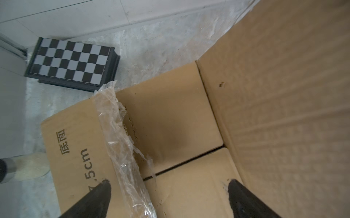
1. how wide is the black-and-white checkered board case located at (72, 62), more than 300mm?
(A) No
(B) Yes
A
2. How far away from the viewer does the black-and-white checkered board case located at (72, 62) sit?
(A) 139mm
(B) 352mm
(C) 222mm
B
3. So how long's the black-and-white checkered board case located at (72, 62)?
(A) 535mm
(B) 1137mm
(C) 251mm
C
